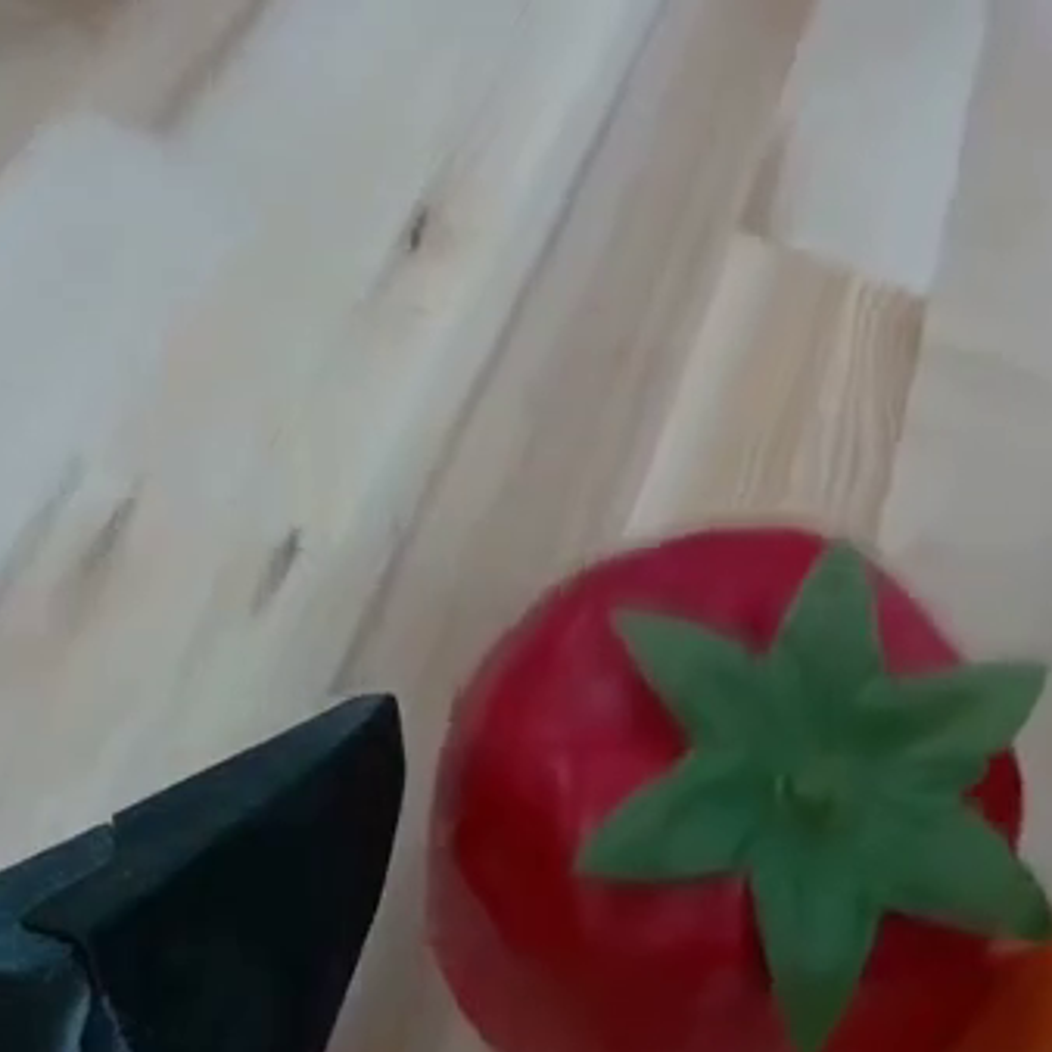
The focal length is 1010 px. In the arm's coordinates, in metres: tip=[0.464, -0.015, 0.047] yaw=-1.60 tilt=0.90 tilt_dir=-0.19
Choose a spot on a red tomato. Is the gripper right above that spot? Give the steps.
Red tomato: at (736, 826)
Spot straight below the gripper: (762, 746)
Gap right in the image ≈ -0.006 m
Gap up in the image ≈ -0.012 m
Image right, in the arm's axes = (cos(yaw), sin(yaw)) = (cos(-1.60), sin(-1.60)) = (-0.029, -1.000)
Image up, in the arm's axes = (-sin(yaw), cos(yaw)) = (1.000, -0.029)
Move = gap right × image right + gap up × image up = -0.006 × (-0.029, -1.000) + (-0.012) × (1.000, -0.029) = (-0.012, 0.006) m
Target = tip + move = (0.464, -0.015) + (-0.012, 0.006) = (0.452, -0.009) m
Length of the move = √((-0.012)² + 0.006²) = 0.013 m
Lined up (within 0.02 m)? 0.013 < 0.02, so yes
